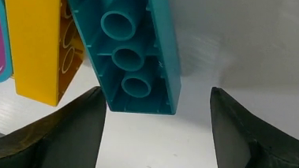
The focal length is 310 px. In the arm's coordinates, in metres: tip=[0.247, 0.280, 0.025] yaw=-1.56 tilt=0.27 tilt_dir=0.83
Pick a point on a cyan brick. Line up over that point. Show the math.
Cyan brick: at (131, 46)
Spot straight below the gripper: (156, 94)
Offset right in the image: about -0.006 m
Offset up in the image: about 0.039 m
Image right, in the arm's axes = (cos(yaw), sin(yaw)) = (cos(-1.56), sin(-1.56)) = (0.011, -1.000)
Image up, in the arm's axes = (-sin(yaw), cos(yaw)) = (1.000, 0.011)
Move = offset right * image right + offset up * image up = -0.006 * (0.011, -1.000) + 0.039 * (1.000, 0.011) = (0.039, 0.006) m
Target = tip + move = (0.247, 0.280) + (0.039, 0.006) = (0.286, 0.286) m
Length of the move = sqrt(0.039^2 + 0.006^2) = 0.039 m
Already lined up (within 0.02 m)? 0.039 >= 0.02, so no
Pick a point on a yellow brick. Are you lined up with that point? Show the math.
Yellow brick: at (39, 19)
Spot straight below the gripper: (156, 94)
Offset right in the image: about -0.034 m
Offset up in the image: about 0.052 m
Image right, in the arm's axes = (cos(yaw), sin(yaw)) = (cos(-1.56), sin(-1.56)) = (0.011, -1.000)
Image up, in the arm's axes = (-sin(yaw), cos(yaw)) = (1.000, 0.011)
Move = offset right * image right + offset up * image up = -0.034 * (0.011, -1.000) + 0.052 * (1.000, 0.011) = (0.052, 0.035) m
Target = tip + move = (0.247, 0.280) + (0.052, 0.035) = (0.299, 0.315) m
Length of the move = sqrt(0.052^2 + 0.035^2) = 0.063 m
Lined up (within 0.02 m)? 0.063 >= 0.02, so no
